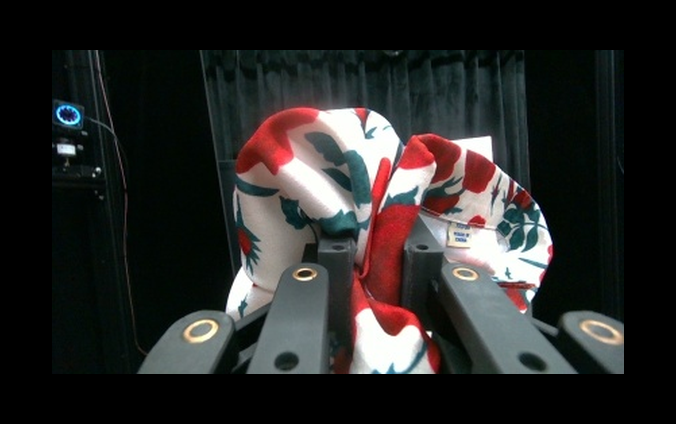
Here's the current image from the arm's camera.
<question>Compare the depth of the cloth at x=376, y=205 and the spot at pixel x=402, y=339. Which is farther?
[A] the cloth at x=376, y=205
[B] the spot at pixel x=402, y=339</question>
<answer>A</answer>
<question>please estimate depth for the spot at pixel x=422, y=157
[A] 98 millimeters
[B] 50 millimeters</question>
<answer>A</answer>
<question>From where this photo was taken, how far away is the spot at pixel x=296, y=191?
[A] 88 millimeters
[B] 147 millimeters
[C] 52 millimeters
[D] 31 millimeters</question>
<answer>A</answer>
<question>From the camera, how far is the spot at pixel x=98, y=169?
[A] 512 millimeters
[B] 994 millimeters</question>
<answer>B</answer>
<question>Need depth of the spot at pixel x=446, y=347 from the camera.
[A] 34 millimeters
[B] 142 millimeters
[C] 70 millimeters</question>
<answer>C</answer>
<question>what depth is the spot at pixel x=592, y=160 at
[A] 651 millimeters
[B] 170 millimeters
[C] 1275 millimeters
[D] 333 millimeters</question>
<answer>C</answer>
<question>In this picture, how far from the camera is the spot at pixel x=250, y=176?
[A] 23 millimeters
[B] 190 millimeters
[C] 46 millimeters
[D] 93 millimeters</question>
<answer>D</answer>
